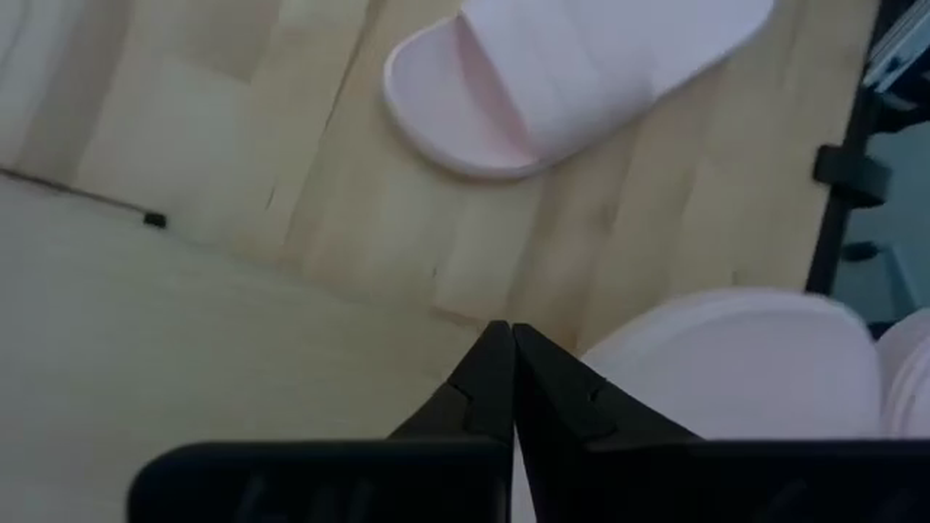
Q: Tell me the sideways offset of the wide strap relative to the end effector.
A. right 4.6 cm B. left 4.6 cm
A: A. right 4.6 cm
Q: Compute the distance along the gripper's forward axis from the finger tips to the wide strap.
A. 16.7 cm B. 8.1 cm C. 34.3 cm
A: A. 16.7 cm
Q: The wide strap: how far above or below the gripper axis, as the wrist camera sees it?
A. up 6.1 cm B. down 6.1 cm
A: A. up 6.1 cm
